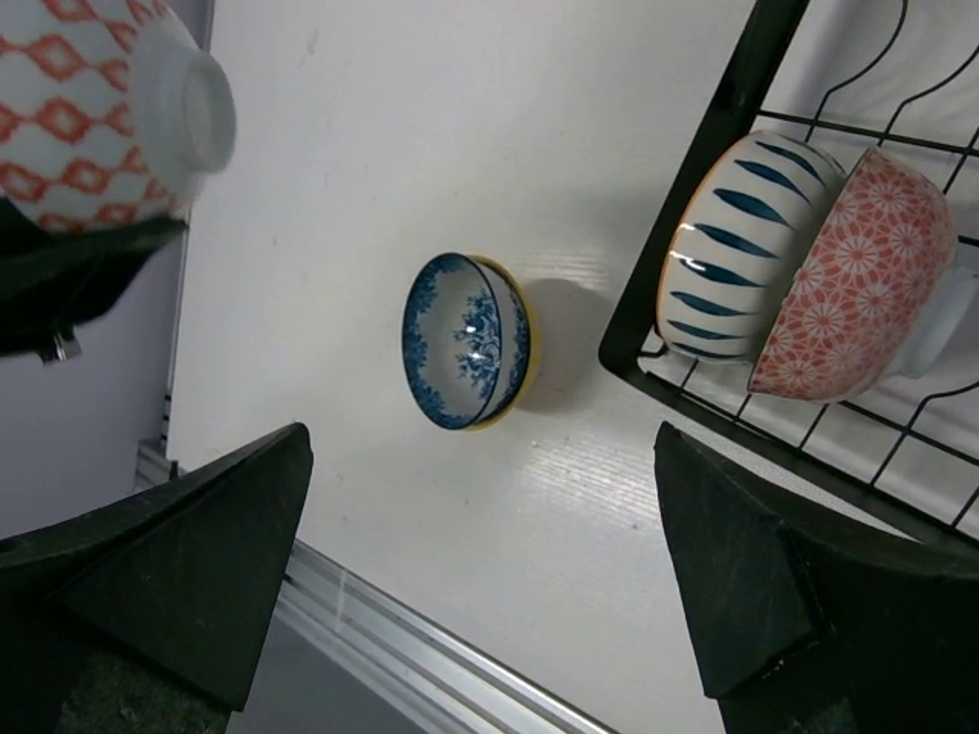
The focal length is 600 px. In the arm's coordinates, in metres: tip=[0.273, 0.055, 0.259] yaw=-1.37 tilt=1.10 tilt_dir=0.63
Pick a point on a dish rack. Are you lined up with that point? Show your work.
Dish rack: pixel (848, 77)
Where the gripper would land if lowered vertically: (766, 419)
Gap right in the image ≈ 0.045 m
Gap up in the image ≈ 0.183 m
Image right, in the arm's axes = (cos(yaw), sin(yaw)) = (cos(-1.37), sin(-1.37)) = (0.199, -0.980)
Image up, in the arm's axes = (-sin(yaw), cos(yaw)) = (0.980, 0.199)
Move = gap right × image right + gap up × image up = 0.045 × (0.199, -0.980) + 0.183 × (0.980, 0.199) = (0.188, -0.008) m
Target = tip + move = (0.273, 0.055) + (0.188, -0.008) = (0.461, 0.047) m
Distance to move = √(0.188² + (-0.008)²) = 0.188 m
Lined up (within 0.02 m)? 0.188 ≥ 0.02, so no
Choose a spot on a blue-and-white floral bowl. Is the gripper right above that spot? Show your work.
Blue-and-white floral bowl: pixel (467, 350)
Where the gripper would land if lowered vertically: (766, 419)
Gap right in the image ≈ -0.211 m
Gap up in the image ≈ 0.048 m
Image right, in the arm's axes = (cos(yaw), sin(yaw)) = (cos(-1.37), sin(-1.37)) = (0.199, -0.980)
Image up, in the arm's axes = (-sin(yaw), cos(yaw)) = (0.980, 0.199)
Move = gap right × image right + gap up × image up = -0.211 × (0.199, -0.980) + 0.048 × (0.980, 0.199) = (0.005, 0.216) m
Target = tip + move = (0.273, 0.055) + (0.005, 0.216) = (0.278, 0.271) m
Distance to move = √(0.005² + 0.216²) = 0.216 m
Lined up (within 0.02 m)? 0.216 ≥ 0.02, so no
